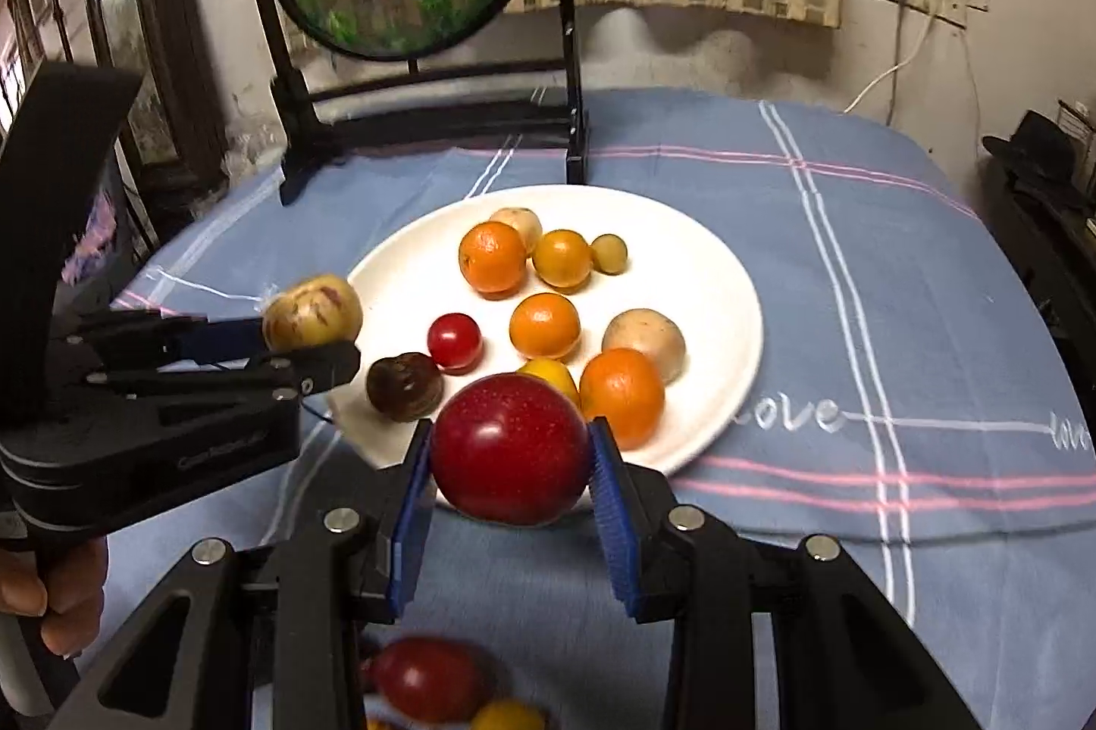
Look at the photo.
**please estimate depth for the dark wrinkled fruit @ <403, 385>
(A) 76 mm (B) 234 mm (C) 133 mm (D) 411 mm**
(B)

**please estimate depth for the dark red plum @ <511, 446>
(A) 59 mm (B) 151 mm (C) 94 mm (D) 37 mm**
(C)

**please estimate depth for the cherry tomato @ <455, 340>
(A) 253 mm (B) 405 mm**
(A)

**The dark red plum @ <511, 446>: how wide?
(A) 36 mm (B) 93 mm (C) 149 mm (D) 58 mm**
(A)

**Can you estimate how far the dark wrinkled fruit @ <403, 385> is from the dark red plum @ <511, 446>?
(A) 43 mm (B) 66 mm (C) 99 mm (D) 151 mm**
(D)

